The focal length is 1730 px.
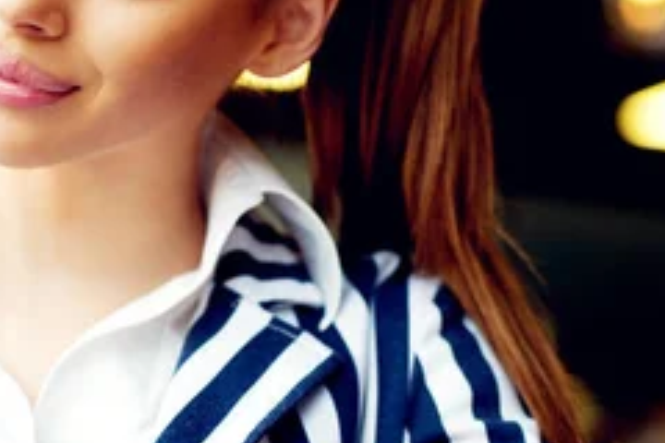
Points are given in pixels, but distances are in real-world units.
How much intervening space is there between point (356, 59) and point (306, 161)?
11 cm

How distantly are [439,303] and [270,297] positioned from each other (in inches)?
5.0

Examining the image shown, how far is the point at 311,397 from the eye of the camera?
1.24m

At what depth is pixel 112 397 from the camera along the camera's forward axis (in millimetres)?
1251

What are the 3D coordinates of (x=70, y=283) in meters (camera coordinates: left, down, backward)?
(0.20, 0.05, -1.30)

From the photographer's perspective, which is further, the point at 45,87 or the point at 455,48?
the point at 455,48

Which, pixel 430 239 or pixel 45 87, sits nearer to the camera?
pixel 45 87

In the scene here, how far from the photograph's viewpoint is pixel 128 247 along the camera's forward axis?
1.33 metres

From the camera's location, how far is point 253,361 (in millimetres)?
1238

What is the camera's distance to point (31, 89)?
1149 mm

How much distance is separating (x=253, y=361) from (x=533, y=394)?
0.20 meters

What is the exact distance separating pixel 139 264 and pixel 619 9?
11.7ft

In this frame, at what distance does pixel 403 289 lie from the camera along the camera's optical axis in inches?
52.9

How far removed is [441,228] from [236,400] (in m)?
0.25

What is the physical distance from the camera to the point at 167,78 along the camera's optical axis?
3.99 feet

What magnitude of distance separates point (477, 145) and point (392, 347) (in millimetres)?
222

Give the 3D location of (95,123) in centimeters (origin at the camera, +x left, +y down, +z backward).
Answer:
(16, -7, -119)

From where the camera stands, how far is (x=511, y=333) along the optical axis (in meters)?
1.29

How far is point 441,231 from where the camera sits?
1370 mm

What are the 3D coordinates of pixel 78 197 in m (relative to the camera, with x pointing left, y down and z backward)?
(0.19, -0.02, -1.32)
